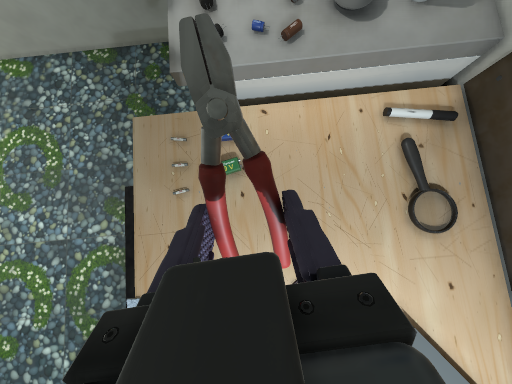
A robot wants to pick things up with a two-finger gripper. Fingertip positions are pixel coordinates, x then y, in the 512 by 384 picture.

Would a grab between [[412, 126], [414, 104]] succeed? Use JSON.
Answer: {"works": true}

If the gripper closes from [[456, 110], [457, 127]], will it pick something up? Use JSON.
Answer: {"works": false, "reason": "slips"}

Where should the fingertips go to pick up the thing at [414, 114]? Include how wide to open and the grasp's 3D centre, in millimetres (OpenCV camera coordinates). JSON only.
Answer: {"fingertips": [[417, 107], [417, 124]], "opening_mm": 37, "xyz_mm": [327, -154, 415]}

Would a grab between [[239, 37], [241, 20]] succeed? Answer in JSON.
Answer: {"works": false, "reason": "misses"}

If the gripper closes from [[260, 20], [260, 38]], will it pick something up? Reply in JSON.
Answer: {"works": true}

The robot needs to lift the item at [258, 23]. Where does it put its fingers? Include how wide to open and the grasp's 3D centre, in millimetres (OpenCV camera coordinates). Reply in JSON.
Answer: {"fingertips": [[260, 19], [260, 40]], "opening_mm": 41, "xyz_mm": [8, -286, 362]}

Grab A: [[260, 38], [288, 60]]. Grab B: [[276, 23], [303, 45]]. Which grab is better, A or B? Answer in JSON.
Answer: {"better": "B", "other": "misses"}

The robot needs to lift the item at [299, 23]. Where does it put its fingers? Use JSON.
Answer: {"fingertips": [[283, 28], [296, 42]]}

